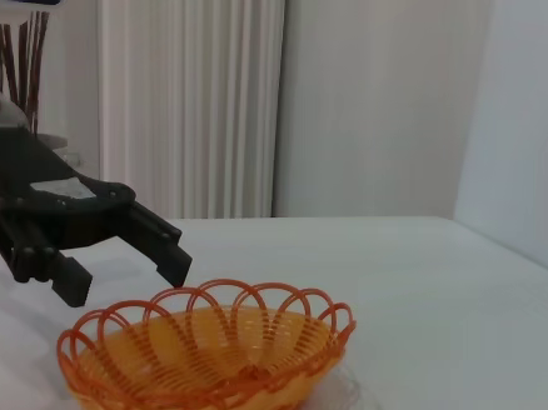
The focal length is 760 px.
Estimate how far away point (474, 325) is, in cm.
53.7
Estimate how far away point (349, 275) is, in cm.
62.3
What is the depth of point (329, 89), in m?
1.401
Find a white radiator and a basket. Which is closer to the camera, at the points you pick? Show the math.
White radiator: pixel (190, 75), depth ≈ 160.1 cm
Basket: pixel (209, 371), depth ≈ 42.7 cm
Depths: 42.7 < 160.1
Closer to the camera: basket
